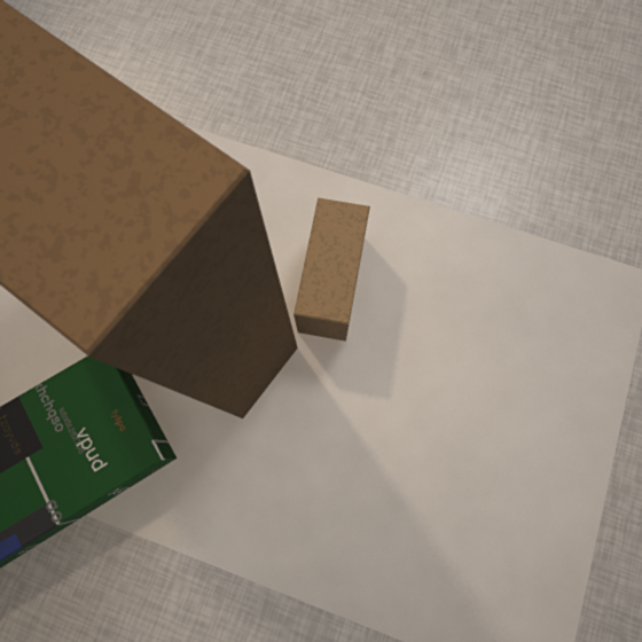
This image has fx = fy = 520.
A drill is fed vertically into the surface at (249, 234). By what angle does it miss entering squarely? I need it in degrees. Approximately 90°
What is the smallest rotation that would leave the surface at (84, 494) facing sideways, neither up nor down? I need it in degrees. Approximately 90°
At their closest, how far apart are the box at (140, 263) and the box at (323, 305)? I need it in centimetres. Approximately 0.8 cm
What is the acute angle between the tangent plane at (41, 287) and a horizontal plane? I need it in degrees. Approximately 0°
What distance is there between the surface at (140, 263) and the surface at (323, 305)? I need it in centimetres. Approximately 17.2 cm
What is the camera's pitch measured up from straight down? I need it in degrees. Approximately 14°
